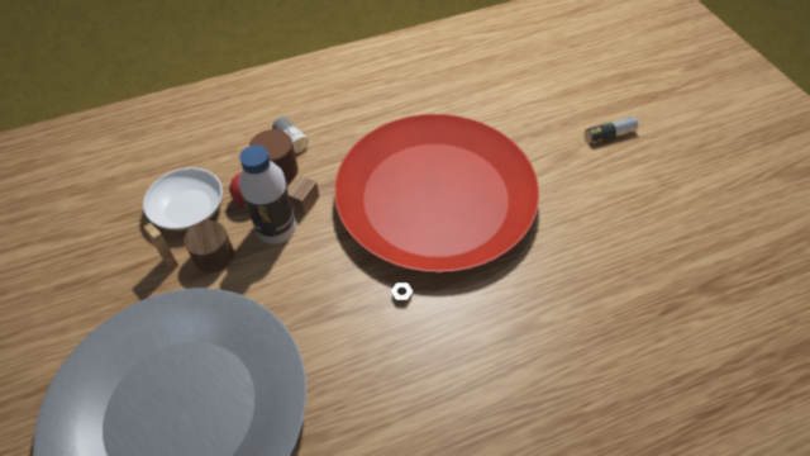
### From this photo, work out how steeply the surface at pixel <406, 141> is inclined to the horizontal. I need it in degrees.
~31°

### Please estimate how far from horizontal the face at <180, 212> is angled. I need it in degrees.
~0°

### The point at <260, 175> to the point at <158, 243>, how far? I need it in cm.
~13.9 cm

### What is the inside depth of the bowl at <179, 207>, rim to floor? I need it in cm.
~2.0 cm

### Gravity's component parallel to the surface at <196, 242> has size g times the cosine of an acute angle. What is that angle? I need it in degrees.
~90°

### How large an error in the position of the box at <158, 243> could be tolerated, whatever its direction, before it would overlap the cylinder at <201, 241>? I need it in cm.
~1.7 cm

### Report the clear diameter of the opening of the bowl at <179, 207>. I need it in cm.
~9.1 cm

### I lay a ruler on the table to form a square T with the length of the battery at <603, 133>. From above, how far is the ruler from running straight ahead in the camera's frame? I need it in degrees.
~19°

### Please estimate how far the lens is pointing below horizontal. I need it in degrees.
~54°

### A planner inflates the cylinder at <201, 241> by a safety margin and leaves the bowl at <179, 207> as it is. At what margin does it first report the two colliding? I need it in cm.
~1.3 cm

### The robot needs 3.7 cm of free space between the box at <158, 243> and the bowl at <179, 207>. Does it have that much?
nope

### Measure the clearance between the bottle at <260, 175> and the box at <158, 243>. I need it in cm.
~9.5 cm

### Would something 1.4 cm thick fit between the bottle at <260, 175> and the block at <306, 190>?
nope

